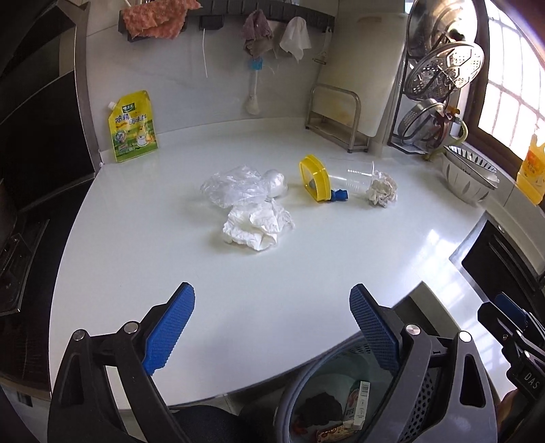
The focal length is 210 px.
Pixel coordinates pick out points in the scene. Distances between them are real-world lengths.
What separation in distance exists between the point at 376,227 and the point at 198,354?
29.0 centimetres

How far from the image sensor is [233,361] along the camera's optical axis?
0.152m

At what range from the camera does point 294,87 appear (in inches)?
21.38

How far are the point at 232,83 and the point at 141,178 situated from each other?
357 millimetres

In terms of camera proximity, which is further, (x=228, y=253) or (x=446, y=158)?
(x=446, y=158)

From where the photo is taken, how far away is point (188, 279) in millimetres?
210

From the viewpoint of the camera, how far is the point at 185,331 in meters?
0.167

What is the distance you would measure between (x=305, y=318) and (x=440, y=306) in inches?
7.48

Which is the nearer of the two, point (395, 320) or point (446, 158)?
point (395, 320)

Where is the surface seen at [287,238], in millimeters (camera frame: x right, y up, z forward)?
(19, -14, 267)

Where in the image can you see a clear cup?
(358, 177)

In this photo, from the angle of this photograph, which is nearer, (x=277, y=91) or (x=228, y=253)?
(x=228, y=253)

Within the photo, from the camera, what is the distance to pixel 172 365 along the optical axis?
14.0cm

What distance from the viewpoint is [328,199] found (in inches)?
12.53

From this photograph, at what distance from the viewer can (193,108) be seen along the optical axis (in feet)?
1.568

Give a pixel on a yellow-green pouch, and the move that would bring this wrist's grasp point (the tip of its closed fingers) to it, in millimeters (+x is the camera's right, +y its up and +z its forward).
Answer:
[133,128], offset (-365, 296, 281)

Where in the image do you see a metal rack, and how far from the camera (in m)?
(336, 116), 0.518 m

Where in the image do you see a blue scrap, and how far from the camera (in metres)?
(339, 195), 0.330 metres

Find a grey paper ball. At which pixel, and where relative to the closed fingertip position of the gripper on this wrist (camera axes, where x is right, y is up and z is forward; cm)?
(382,189), offset (18.8, 10.1, 19.0)

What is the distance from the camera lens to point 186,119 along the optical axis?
488mm

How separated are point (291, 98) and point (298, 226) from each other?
0.500 meters

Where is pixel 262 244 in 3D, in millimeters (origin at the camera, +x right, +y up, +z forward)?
(-13, -20, 248)

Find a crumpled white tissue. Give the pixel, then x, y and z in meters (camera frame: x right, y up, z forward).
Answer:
[255, 227], at (-0.020, 0.001, 0.249)
